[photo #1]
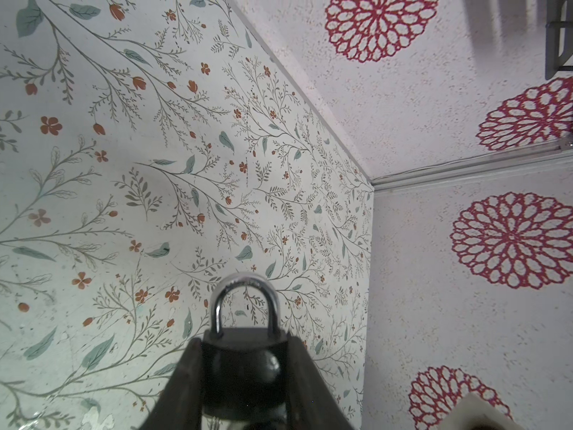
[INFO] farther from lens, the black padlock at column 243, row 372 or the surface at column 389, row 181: surface at column 389, row 181
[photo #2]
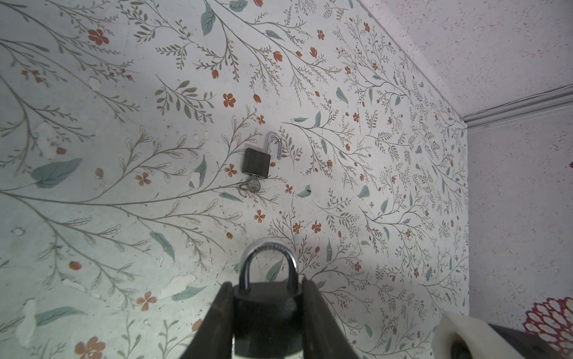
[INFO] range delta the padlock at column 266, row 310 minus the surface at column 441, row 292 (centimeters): -36.2
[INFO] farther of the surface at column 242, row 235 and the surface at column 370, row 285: surface at column 370, row 285
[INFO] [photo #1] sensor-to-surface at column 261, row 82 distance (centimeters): 43.0
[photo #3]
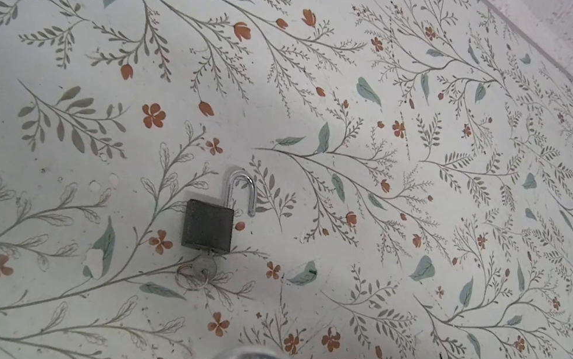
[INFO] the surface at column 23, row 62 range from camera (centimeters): 22.5
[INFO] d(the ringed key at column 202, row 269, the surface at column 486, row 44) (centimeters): 45.7
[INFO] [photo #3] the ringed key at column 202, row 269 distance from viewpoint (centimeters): 24.8
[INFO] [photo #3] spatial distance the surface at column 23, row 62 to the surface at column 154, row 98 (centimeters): 7.6
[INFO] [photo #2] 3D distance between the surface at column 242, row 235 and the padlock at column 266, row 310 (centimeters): 15.3
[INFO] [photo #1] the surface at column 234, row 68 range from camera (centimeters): 37.9
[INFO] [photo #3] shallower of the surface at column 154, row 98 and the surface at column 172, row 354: surface at column 172, row 354
